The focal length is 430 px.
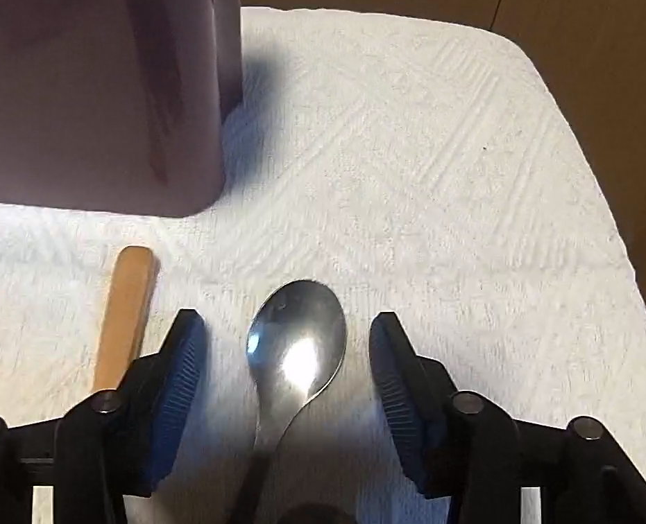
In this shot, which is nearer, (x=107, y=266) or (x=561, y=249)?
(x=107, y=266)

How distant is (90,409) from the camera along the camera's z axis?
0.075 m

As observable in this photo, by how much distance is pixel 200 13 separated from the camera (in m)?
0.089

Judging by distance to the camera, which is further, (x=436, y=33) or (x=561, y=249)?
(x=436, y=33)

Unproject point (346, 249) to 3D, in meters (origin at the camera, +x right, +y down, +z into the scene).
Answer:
(0.008, -0.004, 0.147)

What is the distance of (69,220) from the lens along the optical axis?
5.56 inches

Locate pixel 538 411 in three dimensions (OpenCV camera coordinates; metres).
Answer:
(0.072, 0.051, 0.123)

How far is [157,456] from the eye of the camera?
0.077 metres

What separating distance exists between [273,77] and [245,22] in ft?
0.185

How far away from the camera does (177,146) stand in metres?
0.119

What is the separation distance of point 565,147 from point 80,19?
21.3 cm

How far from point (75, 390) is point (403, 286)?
11.1 centimetres

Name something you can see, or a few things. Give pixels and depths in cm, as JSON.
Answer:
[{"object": "metal spoon", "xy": [294, 354], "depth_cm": 12.0}]

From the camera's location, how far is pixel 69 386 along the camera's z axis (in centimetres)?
11.3

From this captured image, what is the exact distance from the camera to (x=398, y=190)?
0.530ft

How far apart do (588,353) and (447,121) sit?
0.118 meters

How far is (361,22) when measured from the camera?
22.1 cm

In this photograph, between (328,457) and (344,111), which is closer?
(328,457)
